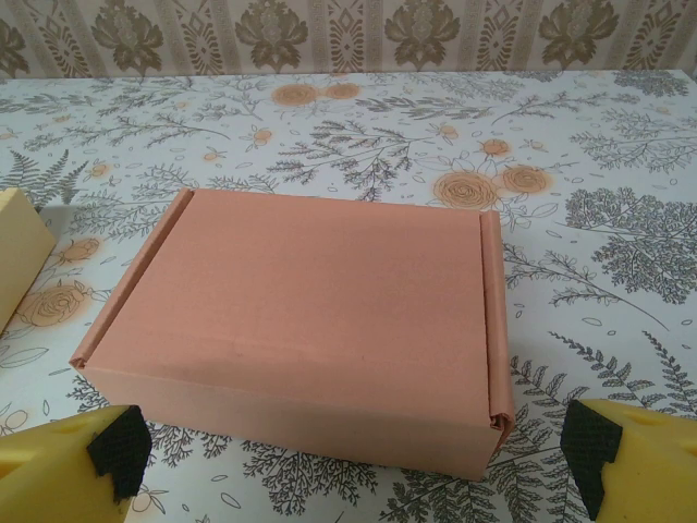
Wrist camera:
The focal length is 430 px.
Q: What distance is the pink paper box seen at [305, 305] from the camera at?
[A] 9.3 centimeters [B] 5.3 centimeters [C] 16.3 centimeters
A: C
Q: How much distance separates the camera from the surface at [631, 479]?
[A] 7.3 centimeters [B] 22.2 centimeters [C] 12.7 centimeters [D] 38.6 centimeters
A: A
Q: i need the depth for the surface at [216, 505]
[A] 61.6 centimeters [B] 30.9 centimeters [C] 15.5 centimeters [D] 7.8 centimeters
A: C
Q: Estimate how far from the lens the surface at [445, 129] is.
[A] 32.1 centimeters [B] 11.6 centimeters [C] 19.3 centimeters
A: A
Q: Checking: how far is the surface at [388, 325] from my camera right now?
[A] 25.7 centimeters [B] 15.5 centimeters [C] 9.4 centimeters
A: B
